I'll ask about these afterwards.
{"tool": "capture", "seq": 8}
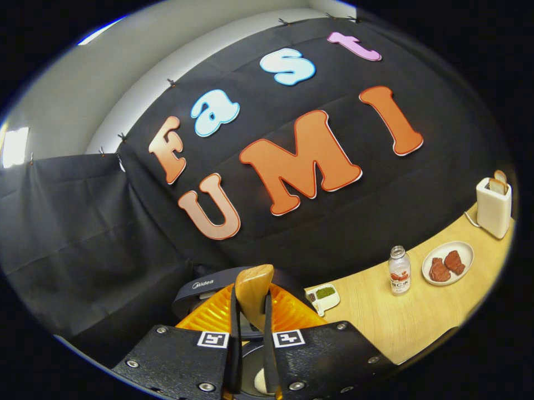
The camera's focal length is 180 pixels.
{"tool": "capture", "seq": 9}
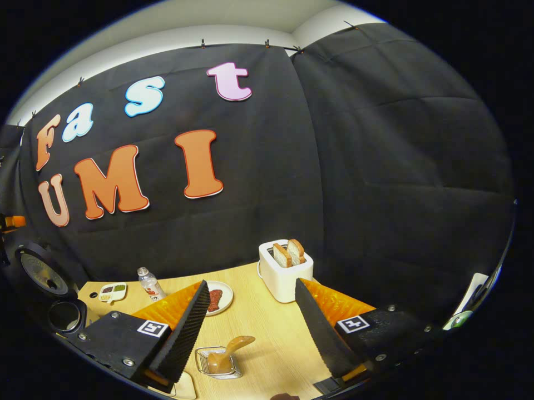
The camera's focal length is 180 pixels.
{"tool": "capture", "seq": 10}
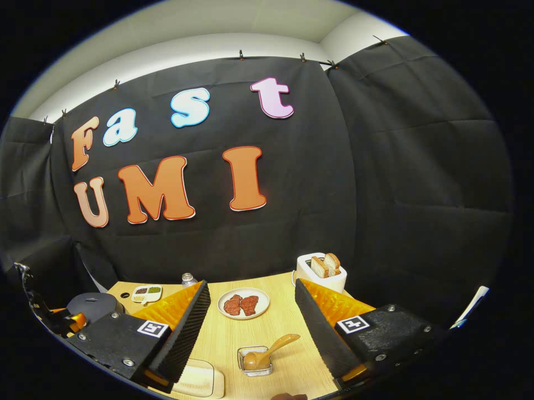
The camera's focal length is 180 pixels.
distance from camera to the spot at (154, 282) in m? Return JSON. {"answer_m": 0.734}
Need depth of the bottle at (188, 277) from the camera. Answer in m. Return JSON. {"answer_m": 0.520}
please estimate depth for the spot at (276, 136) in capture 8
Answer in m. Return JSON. {"answer_m": 0.597}
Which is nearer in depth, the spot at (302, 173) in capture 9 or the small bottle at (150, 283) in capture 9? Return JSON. {"answer": "small bottle at (150, 283) in capture 9"}
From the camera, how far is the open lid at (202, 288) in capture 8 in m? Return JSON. {"answer_m": 0.189}
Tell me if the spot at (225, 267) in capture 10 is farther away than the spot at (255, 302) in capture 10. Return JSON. {"answer": true}
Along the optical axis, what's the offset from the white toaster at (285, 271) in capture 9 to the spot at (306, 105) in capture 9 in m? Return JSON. {"answer_m": 0.334}
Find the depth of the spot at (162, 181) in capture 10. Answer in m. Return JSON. {"answer_m": 0.675}
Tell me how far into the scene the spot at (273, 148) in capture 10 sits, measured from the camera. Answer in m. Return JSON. {"answer_m": 0.750}
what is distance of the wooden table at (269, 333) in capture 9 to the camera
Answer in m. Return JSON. {"answer_m": 0.350}
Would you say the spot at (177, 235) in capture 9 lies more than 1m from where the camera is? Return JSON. {"answer": false}
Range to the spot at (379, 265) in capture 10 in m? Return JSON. {"answer_m": 0.701}
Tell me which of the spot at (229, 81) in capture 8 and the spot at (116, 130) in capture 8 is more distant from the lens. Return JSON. {"answer": "spot at (116, 130) in capture 8"}
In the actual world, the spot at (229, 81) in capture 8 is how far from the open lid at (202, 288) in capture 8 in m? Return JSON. {"answer_m": 0.828}
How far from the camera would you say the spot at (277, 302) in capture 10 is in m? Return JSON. {"answer_m": 0.576}
